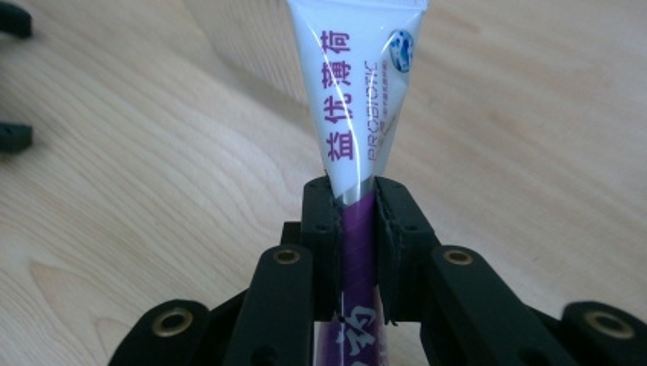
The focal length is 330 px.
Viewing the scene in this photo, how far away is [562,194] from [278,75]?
0.185 metres

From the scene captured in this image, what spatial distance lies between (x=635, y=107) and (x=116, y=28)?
35.1 cm

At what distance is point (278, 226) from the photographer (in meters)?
0.190

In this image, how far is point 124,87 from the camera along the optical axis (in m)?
0.229

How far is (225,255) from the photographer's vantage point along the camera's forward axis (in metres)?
0.187

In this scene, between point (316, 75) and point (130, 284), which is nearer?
point (316, 75)

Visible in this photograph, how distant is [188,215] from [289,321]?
0.161 m

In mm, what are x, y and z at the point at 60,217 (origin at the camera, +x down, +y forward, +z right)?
(21, 202, -162)

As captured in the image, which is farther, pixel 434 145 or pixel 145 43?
pixel 145 43

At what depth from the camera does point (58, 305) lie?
0.185 meters

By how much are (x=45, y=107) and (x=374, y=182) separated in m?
0.255

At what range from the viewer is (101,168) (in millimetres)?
211

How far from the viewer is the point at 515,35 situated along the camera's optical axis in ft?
0.714

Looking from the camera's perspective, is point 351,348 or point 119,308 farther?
point 119,308

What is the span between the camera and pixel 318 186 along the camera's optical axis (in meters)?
0.100

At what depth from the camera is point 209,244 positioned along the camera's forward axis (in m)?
0.190

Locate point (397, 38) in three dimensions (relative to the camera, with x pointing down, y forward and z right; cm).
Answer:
(-4.0, 9.2, 2.1)
